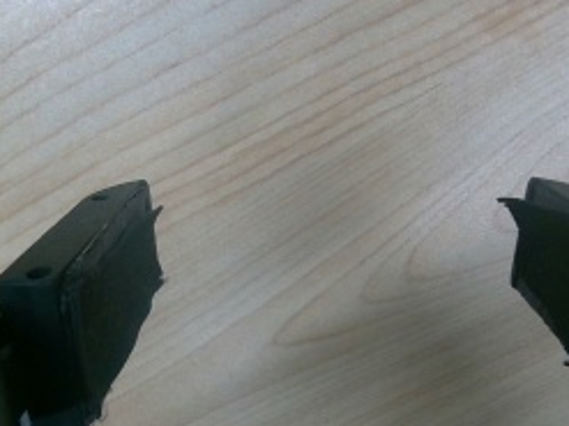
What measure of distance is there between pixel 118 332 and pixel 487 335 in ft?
0.393

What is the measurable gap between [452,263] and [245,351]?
73 mm

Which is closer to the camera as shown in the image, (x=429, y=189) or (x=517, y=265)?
(x=517, y=265)

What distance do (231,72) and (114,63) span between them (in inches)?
1.37

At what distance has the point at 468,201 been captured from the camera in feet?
0.496

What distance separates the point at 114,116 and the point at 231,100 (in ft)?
0.118

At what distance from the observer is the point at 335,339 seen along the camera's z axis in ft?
0.534

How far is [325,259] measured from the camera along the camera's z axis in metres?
0.157

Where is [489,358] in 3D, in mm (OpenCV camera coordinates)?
(67, 48, 161)

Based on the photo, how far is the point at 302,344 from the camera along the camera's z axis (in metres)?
0.164

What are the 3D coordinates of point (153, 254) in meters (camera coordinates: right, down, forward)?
(-0.029, 0.009, 0.110)

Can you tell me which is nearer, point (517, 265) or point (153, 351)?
point (517, 265)

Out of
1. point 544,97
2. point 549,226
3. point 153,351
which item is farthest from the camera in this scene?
point 153,351

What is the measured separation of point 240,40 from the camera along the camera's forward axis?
0.479ft

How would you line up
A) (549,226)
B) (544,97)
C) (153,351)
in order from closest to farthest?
(549,226) < (544,97) < (153,351)

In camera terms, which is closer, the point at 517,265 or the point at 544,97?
the point at 517,265

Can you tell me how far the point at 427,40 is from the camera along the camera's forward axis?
0.143 meters

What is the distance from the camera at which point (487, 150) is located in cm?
14.8

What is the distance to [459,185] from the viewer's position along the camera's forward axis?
150 millimetres

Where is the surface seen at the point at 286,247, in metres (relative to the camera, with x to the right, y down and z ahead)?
(0.001, 0.011, 0.157)

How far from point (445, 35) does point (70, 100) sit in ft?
0.367

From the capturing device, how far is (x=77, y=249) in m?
0.080

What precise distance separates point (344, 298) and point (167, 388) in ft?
0.223
